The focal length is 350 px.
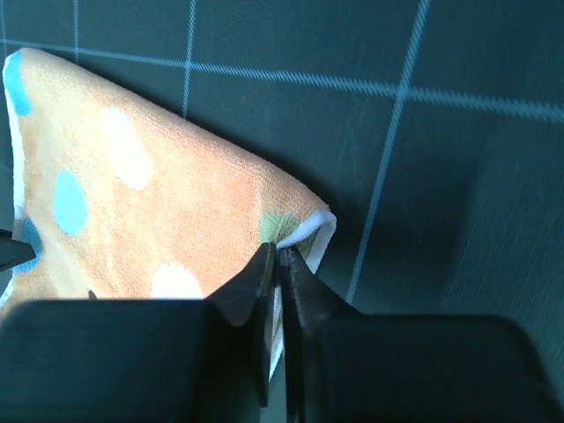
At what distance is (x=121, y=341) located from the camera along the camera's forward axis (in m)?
0.032

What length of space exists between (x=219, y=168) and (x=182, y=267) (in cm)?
6.6

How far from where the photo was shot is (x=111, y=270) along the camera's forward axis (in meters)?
0.228

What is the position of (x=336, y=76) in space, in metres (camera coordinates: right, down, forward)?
(0.021, -0.053, 0.134)

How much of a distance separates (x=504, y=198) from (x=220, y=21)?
13.9 centimetres

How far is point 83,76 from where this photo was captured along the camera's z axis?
8.22 inches

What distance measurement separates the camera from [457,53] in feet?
0.364

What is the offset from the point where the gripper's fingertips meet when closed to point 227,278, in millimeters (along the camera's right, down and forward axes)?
(-25, 16, 24)

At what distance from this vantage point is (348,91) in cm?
13.2

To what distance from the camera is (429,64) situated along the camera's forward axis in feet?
0.380

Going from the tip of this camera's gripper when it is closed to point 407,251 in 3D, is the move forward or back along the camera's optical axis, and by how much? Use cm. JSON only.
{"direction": "back", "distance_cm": 1.8}

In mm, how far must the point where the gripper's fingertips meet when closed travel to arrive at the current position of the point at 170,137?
82

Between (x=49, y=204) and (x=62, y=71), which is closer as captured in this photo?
(x=62, y=71)

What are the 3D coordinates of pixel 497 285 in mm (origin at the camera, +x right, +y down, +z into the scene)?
(73, 26, 117)

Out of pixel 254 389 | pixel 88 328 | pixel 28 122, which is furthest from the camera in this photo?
pixel 28 122

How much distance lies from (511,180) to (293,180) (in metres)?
0.078

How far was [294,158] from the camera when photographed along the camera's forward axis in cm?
15.0

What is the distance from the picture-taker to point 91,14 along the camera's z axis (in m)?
0.209

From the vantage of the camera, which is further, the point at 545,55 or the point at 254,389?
the point at 545,55

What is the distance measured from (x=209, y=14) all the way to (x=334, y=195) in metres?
0.104

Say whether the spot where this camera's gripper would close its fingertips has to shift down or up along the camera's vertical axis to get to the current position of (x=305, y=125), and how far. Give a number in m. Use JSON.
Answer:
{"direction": "up", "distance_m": 0.054}

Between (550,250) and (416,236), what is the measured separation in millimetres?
40

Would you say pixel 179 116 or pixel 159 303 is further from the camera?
pixel 179 116

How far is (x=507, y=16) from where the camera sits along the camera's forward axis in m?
0.103

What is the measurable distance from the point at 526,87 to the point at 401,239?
0.205 ft

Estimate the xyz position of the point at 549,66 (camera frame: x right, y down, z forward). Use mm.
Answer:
(77, -42, 99)

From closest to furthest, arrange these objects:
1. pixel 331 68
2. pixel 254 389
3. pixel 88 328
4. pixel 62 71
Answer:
pixel 88 328, pixel 254 389, pixel 331 68, pixel 62 71
